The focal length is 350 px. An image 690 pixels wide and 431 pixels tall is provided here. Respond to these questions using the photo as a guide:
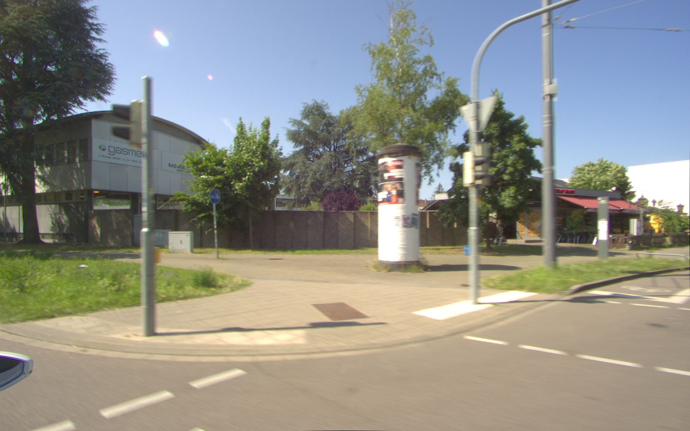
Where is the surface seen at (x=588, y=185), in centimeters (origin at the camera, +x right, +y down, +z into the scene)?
(2154, -313, 3126)

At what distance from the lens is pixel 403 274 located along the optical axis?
1159cm

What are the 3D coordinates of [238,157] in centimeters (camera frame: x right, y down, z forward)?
(-583, -337, 1919)

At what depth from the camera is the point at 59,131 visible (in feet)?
73.2

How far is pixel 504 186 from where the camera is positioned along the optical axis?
811 inches

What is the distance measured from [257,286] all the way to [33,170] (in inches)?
971

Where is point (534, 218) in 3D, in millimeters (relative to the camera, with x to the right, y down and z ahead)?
(14375, -227, 26771)

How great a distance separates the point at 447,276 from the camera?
444 inches

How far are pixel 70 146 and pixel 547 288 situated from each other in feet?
102

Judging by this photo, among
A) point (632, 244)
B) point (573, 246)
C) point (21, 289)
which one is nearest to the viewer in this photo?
point (21, 289)

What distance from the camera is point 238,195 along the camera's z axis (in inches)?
758

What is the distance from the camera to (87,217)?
25.7 m

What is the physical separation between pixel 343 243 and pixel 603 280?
597 inches

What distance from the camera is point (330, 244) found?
75.7 feet

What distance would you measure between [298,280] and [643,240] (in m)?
24.8

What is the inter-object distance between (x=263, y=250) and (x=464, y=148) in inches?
506

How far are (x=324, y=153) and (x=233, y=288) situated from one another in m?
39.5

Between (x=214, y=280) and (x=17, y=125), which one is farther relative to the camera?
(x=17, y=125)

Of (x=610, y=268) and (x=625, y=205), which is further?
(x=625, y=205)

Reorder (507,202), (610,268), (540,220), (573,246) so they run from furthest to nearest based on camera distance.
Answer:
(540,220) → (573,246) → (507,202) → (610,268)

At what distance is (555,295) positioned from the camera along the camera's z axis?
785 centimetres

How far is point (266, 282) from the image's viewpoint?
9.35 metres

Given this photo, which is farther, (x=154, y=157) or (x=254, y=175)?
(x=254, y=175)
